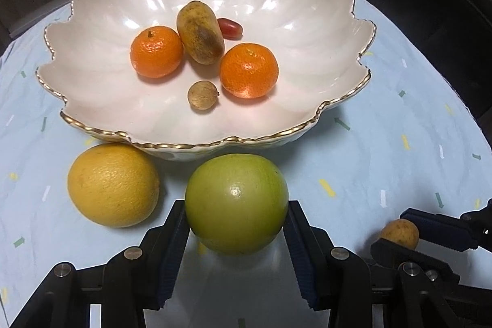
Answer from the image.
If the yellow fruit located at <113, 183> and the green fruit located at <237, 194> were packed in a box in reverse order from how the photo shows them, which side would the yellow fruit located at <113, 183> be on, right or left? right
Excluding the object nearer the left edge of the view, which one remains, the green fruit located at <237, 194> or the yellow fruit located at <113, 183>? the green fruit
